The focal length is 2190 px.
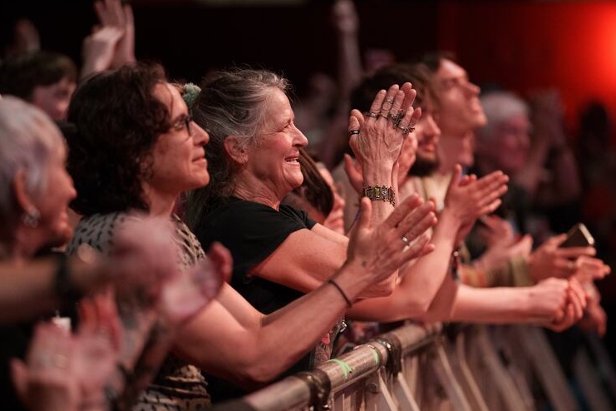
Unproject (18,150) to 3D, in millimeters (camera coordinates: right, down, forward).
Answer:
(-455, -87, 3441)

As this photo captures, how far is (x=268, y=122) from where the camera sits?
5.42m

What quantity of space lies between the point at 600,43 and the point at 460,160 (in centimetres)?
635

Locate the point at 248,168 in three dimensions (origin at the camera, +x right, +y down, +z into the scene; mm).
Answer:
(-148, -91, 5412)

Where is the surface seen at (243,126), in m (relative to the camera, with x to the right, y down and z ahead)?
(-0.16, -0.20, 5.41)

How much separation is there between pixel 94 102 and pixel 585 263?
3430 millimetres

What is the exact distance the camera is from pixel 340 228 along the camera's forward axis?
256 inches

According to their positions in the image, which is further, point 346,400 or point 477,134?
point 477,134

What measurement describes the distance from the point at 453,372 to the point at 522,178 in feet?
12.9

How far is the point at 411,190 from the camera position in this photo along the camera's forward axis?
22.7ft

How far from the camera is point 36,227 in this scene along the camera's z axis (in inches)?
138

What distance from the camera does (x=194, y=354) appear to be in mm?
4366

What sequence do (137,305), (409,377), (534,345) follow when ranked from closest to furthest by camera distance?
(137,305) → (409,377) → (534,345)

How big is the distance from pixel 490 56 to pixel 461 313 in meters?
7.09

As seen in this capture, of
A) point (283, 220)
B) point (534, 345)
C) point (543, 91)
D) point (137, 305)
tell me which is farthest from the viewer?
point (543, 91)

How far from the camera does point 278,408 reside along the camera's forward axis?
13.7 ft

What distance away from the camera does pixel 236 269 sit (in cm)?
501

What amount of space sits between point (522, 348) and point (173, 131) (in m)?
4.56

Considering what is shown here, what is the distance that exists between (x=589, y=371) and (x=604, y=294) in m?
0.82

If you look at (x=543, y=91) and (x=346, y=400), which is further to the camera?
(x=543, y=91)

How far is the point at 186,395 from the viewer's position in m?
4.68

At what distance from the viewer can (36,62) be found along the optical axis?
7.54 meters

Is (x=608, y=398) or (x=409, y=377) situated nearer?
(x=409, y=377)
